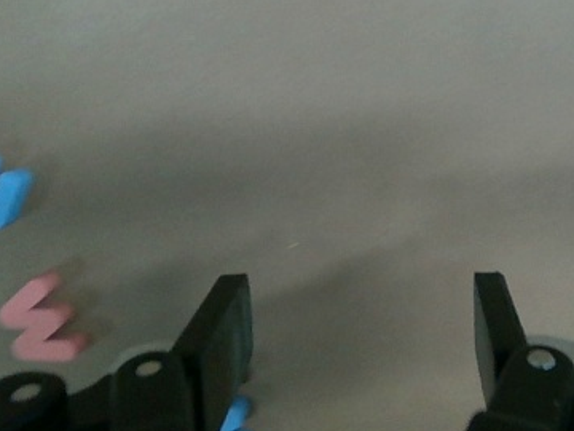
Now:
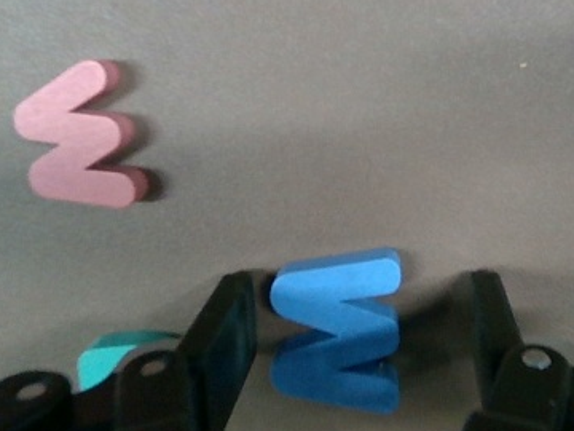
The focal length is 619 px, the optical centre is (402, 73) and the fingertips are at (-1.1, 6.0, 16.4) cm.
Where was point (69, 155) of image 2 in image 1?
[33, 335]
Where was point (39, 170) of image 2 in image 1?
[16, 345]
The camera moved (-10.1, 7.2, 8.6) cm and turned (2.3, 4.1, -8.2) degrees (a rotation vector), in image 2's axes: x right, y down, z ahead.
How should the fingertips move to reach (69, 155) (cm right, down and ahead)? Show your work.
Match in image 1: (33, 335)
Lens distortion: small
Corrected for the turn = (33, 335) rotated by (-2.3, -4.1, 8.2) degrees = (-75, 316)
Shift in y = 316 − 155 = 161 px
Pixels from centre = 316 − 73 = 243 px
Depth = (focal length × move down − pixels from centre × move ahead) ÷ shift = (619 × 7.2 − 243 × 8.6) ÷ 161 = (4456.8 − 2089.8) ÷ 161 = 2367 ÷ 161 = 14.7 cm
Right of the camera = (x − centre x) × depth ÷ focal length = (69 − 402) × 14.7 ÷ 619 = -7.9 cm
Down from the camera = (y − centre y) × depth ÷ focal length = (155 − 73) × 14.7 ÷ 619 = 1.9 cm
From the fingertips = (right, down, depth) − fingertips = (-7.9, 1.9, 14.7) − (-1.1, 6.0, 16.4) = (-6.8, -4.1, -1.7) cm
Between the fingers? no
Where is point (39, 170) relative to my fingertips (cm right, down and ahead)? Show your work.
Match in image 1: (16, 345)
Lens distortion: small
Corrected for the turn = (16, 345) rotated by (-2.3, -4.1, 8.2) degrees = (-96, 325)
Shift in y = 325 − 170 = 155 px
Pixels from centre = 325 − 73 = 252 px
Depth = (focal length × move down − pixels from centre × move ahead) ÷ shift = (619 × 7.2 − 252 × 8.6) ÷ 155 = (4456.8 − 2167.2) ÷ 155 = 2289.6 ÷ 155 = 14.8 cm
Right of the camera = (x − centre x) × depth ÷ focal length = (39 − 402) × 14.8 ÷ 619 = -8.7 cm
Down from the camera = (y − centre y) × depth ÷ focal length = (170 − 73) × 14.8 ÷ 619 = 2.3 cm
From the fingertips = (right, down, depth) − fingertips = (-8.7, 2.3, 14.8) − (-1.1, 6.0, 16.4) = (-7.6, -3.7, -1.6) cm
Between the fingers? no
